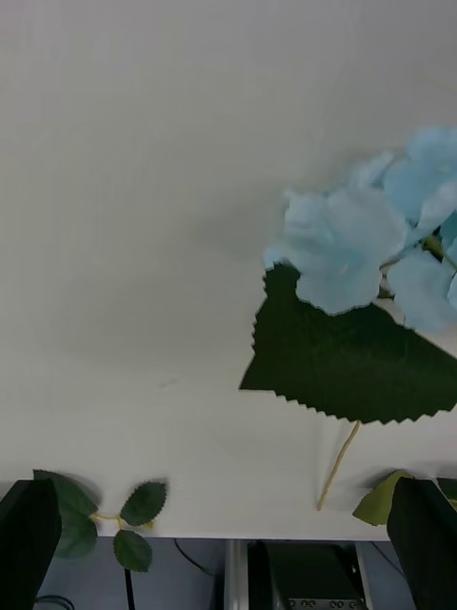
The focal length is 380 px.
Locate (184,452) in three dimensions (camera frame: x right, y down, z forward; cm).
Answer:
(-3.2, 11.3, 28.5)

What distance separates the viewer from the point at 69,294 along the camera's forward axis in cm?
23.7

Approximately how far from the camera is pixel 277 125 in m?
0.21

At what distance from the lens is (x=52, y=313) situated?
0.791ft

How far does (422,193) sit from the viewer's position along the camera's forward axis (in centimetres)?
17.6

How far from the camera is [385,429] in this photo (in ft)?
0.94

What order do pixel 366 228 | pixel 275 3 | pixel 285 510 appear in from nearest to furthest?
pixel 366 228
pixel 275 3
pixel 285 510

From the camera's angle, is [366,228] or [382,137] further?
[382,137]

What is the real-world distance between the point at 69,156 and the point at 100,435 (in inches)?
7.58

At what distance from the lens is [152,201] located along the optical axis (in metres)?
0.22

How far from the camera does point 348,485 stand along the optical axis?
305mm

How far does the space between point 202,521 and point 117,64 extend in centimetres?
33.3

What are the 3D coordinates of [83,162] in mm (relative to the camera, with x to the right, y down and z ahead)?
(-81, -81, 211)

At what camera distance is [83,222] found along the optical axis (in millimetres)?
222

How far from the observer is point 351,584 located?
48.1cm

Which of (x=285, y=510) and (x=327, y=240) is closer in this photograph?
(x=327, y=240)

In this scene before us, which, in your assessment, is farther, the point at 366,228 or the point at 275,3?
the point at 275,3

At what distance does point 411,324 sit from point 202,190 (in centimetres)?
13.7

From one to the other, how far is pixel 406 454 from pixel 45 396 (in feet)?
0.91

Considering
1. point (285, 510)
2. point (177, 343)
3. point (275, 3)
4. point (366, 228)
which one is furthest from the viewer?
point (285, 510)

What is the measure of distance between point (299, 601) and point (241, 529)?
8.65 inches

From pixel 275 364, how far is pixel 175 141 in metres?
0.15

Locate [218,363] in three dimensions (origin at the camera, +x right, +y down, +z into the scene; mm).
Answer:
(-5, 40, 259)
